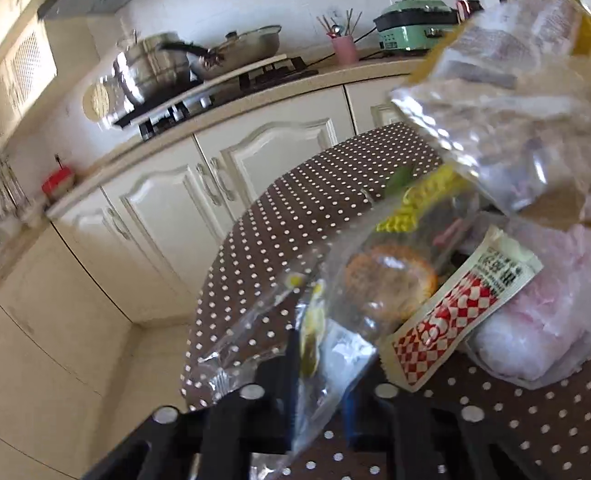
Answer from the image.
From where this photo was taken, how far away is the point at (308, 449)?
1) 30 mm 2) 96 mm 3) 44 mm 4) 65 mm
2) 96 mm
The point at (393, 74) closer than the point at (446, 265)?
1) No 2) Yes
1) No
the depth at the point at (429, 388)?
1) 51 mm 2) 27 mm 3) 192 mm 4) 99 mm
4) 99 mm
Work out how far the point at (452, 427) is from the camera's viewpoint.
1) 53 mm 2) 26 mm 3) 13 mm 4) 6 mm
1) 53 mm
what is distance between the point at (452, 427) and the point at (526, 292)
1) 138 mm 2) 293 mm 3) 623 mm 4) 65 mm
4) 65 mm
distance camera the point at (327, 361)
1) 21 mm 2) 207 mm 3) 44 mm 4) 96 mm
4) 96 mm
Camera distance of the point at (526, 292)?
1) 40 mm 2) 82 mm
2) 82 mm
